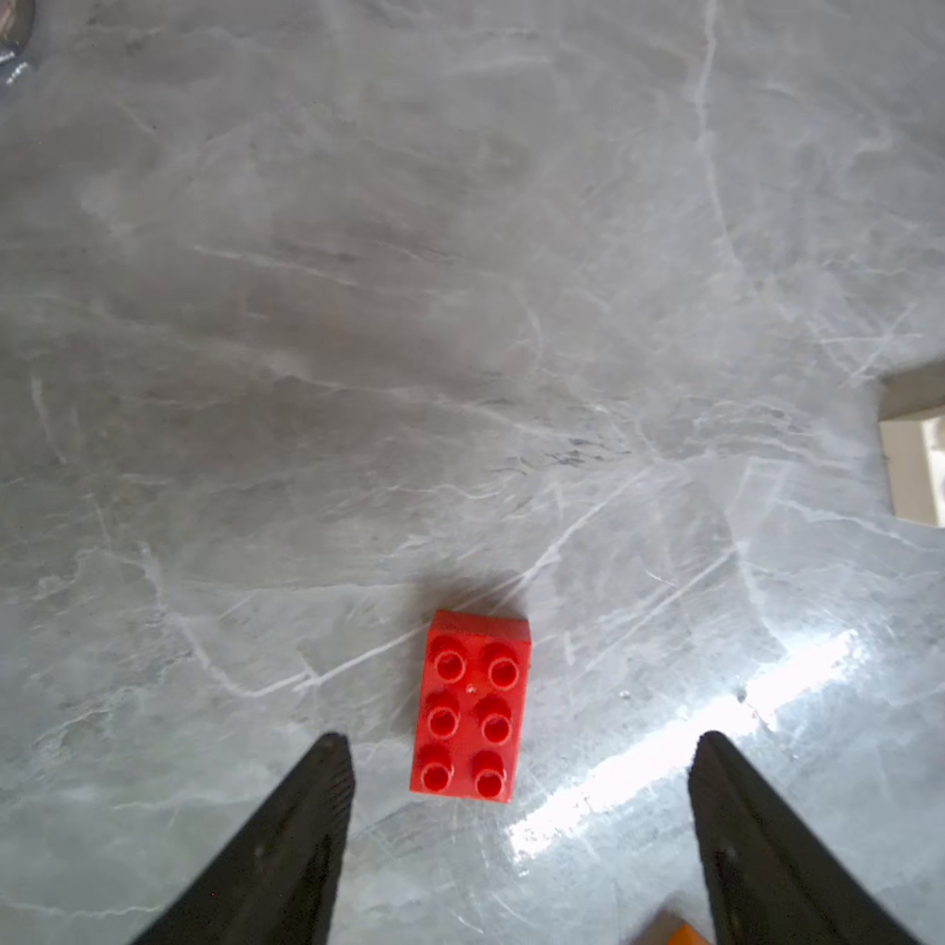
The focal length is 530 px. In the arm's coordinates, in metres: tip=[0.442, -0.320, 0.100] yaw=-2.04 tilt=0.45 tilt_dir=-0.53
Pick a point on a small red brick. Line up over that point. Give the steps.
Small red brick: pixel (471, 706)
Where the gripper would land: (511, 639)
Offset right in the picture ≈ -0.012 m
Offset up in the picture ≈ -0.020 m
Picture right, in the arm's axes = (cos(yaw), sin(yaw)) = (cos(-2.04), sin(-2.04)) = (-0.452, -0.892)
Picture up, in the arm's axes = (-sin(yaw), cos(yaw)) = (0.892, -0.452)
Move = offset right * picture right + offset up * picture up = -0.012 * (-0.452, -0.892) + (-0.020) * (0.892, -0.452) = (-0.012, 0.020) m
Goal = tip + move = (0.442, -0.320) + (-0.012, 0.020) = (0.430, -0.300) m
Distance to move = sqrt((-0.012)^2 + 0.020^2) = 0.023 m
Already lined up (within 0.02 m)? 0.023 >= 0.02, so no
